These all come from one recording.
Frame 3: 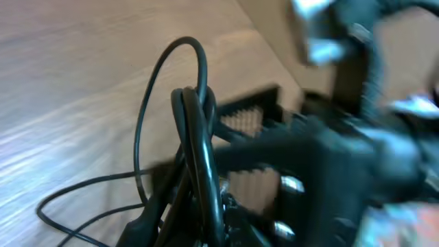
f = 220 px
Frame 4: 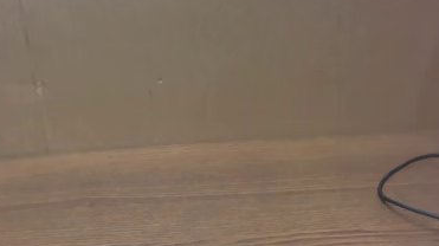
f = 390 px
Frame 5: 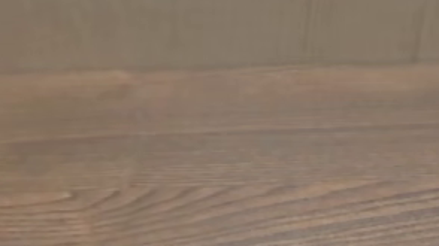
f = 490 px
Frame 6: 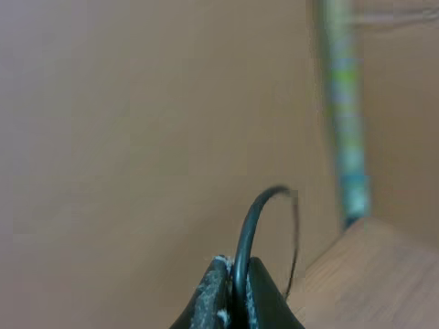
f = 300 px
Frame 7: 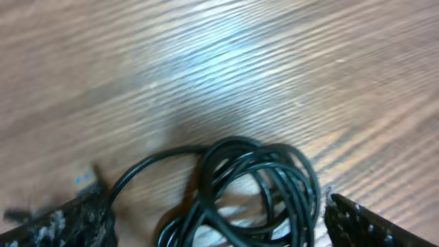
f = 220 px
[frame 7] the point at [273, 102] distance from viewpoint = 15.2 cm
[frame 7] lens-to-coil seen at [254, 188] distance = 15.3 cm
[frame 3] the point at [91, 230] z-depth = 27.9 cm
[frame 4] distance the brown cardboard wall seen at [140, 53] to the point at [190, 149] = 16.8 cm
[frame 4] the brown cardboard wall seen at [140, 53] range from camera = 57.7 cm
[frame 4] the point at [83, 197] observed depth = 47.7 cm
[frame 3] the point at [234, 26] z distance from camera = 65.8 cm
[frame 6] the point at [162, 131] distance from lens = 34.9 cm
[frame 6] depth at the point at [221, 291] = 6.9 cm
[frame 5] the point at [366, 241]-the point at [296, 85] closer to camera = the point at [366, 241]
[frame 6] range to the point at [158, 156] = 35.6 cm
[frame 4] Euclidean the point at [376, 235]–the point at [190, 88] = 33.0 cm
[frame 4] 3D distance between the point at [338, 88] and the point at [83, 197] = 42.1 cm
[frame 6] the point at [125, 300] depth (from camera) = 39.0 cm
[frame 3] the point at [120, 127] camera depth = 35.0 cm
